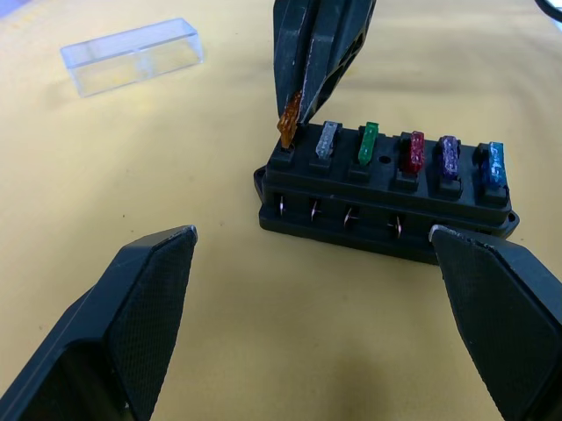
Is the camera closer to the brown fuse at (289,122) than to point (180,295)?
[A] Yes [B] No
[B] No

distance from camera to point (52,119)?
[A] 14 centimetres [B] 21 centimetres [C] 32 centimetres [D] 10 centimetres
[B] 21 centimetres

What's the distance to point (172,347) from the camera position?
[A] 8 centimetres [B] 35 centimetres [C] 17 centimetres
[A] 8 centimetres

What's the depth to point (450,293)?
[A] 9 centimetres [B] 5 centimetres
[A] 9 centimetres

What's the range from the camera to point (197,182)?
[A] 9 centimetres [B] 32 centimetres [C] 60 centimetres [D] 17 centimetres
[D] 17 centimetres

